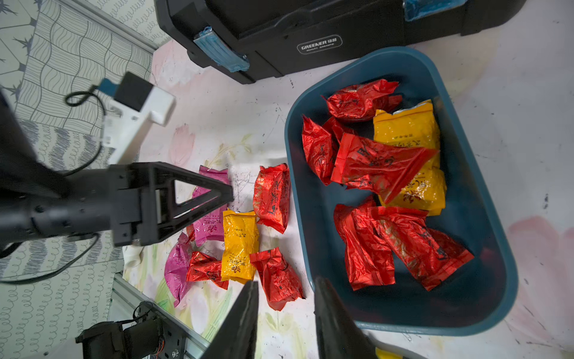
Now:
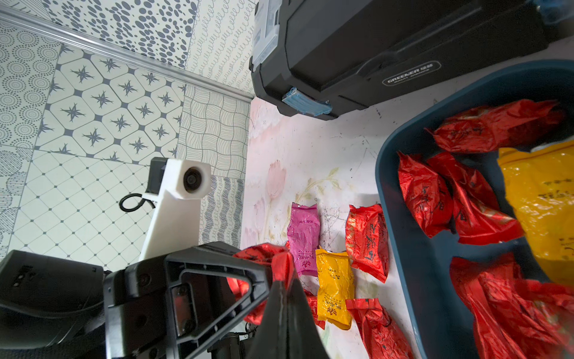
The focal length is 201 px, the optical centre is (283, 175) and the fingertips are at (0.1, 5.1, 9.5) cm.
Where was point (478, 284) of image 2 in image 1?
[350, 218]
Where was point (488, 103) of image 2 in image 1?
[363, 82]
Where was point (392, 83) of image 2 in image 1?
[305, 52]
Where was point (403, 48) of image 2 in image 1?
[316, 8]
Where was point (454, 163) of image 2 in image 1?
[340, 128]
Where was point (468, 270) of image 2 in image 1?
[345, 211]
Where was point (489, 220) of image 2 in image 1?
[361, 169]
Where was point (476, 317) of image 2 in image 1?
[347, 243]
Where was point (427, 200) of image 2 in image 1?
[324, 155]
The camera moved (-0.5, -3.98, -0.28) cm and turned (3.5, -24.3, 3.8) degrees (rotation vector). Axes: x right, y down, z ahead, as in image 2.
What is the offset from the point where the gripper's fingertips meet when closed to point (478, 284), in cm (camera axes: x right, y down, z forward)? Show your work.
Match in image 1: (350, 218)
Lens distortion: small
Corrected for the turn = (350, 218) rotated by (-3.5, 24.3, -3.8) degrees = (476, 237)
Disparity in y = 237 - 284 = -47 px
Pixels from centre = 237 - 175 = 62 px
Depth = (focal length * move down - pixels from centre * move ahead) / disparity = (201 * (-3.98) - 62 * (-0.28)) / (-47) = (-799.98 - (-17.36)) / (-47) = -782.62 / (-47) = 16.7 cm
Right of the camera ~ 16.2 cm
Down from the camera ~ 8.5 cm
Offset = (right, down, depth) - fingertips = (16.2, 8.5, 16.7) - (0.1, 5.1, 9.5) = (16.1, 3.4, 7.2) cm
Is that point where the fingertips would close? no
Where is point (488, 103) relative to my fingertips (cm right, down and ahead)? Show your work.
Match in image 1: (363, 82)
Lens distortion: small
Corrected for the turn = (363, 82) rotated by (-3.5, 24.3, -3.8) degrees = (476, 60)
Disparity in y = 60 - 103 = -43 px
Pixels from centre = 60 - 175 = -115 px
Depth = (focal length * move down - pixels from centre * move ahead) / disparity = (201 * (-3.98) - (-115) * (-0.28)) / (-43) = (-799.98 - 32.2) / (-43) = -832.18 / (-43) = 19.4 cm
Right of the camera ~ 19.9 cm
Down from the camera ~ -6.4 cm
Offset = (right, down, depth) - fingertips = (19.9, -6.4, 19.4) - (0.1, 5.1, 9.5) = (19.8, -11.5, 9.9) cm
Is that point where the fingertips would close? no
